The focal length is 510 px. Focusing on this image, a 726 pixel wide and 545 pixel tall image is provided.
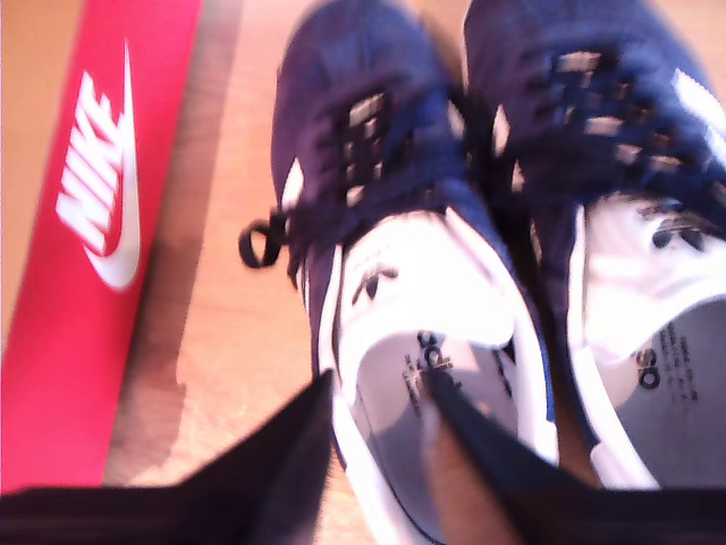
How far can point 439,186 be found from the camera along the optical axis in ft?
0.62

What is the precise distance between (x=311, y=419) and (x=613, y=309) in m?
0.11

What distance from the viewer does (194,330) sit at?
284 mm

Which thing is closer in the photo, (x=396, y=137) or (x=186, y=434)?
(x=396, y=137)

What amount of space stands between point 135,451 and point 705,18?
0.37 metres

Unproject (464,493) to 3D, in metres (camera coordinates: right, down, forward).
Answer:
(0.017, 0.039, 0.092)

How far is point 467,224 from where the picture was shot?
0.18m

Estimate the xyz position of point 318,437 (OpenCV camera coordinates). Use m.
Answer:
(-0.010, 0.033, 0.103)

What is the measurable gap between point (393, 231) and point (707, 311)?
0.15 meters

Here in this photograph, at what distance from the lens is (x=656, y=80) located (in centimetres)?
19.1

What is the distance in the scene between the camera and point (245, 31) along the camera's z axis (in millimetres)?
316

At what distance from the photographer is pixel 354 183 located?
0.20 m

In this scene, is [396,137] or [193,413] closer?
[396,137]

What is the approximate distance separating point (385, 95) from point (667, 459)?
19.1 cm

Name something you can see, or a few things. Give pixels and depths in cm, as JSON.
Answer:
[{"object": "white Nike logo", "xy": [102, 192], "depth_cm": 23.3}]

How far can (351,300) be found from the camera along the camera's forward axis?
17.9 centimetres

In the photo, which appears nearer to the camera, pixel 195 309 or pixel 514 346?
pixel 514 346

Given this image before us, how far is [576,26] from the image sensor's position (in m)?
0.21
